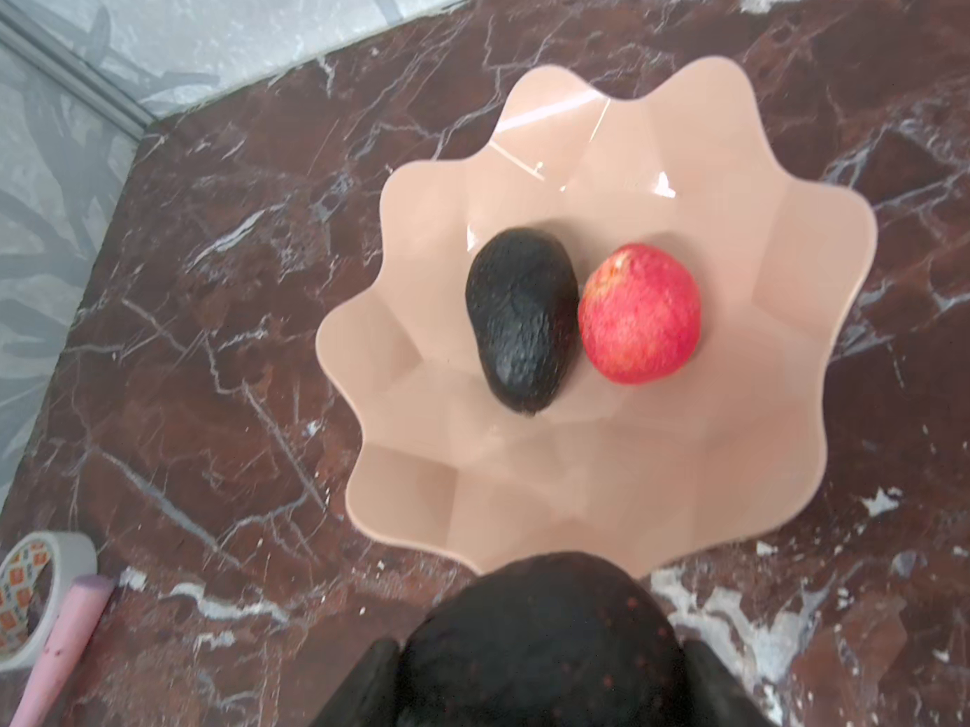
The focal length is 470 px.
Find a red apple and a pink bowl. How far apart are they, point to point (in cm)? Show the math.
Red apple: pixel (640, 313), depth: about 20.6 cm
Pink bowl: pixel (815, 273), depth: about 18.6 cm
Offset across the image: about 6.5 cm
Depth offset = 20.6 - 18.6 = 2.0 cm
Total distance = sqrt(offset across the image^2 + depth offset^2) = sqrt(6.5^2 + 2.0^2) = 6.8 cm
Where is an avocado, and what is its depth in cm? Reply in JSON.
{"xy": [533, 702], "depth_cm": 7.2}
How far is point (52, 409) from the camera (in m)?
0.468
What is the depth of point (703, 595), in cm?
21.6
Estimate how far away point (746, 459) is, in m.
0.183
